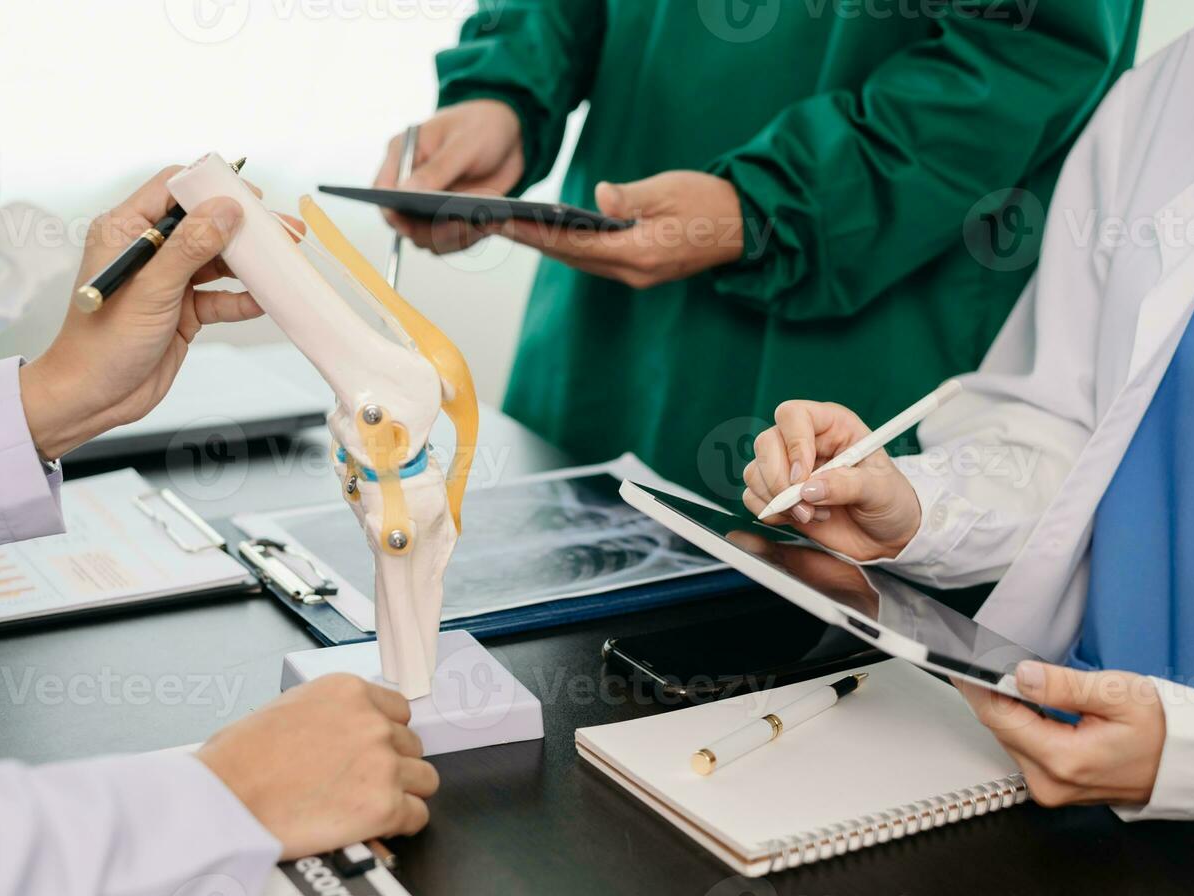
Input: Need depth of the black tablet near [481, 207] from the camera. Measure in m. Number only.
Output: 1.33
Input: So how long's the x-ray film? Measure in m. Number only.
Output: 0.30
Input: How far from the camera would you say the clipboard near [496, 615] is? Measure in m. Number only.
Output: 1.18
Input: Which is nearest the camera out of the x-ray film and the anatomical knee joint model near [368, 410]?
Output: anatomical knee joint model
